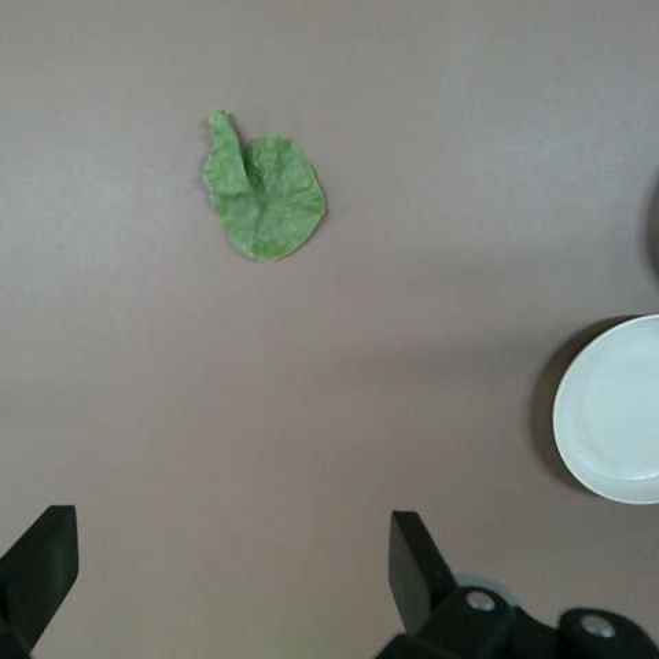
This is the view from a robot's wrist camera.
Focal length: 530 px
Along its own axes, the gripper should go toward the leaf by 1.0 centimeters right and 16.3 centimeters up.
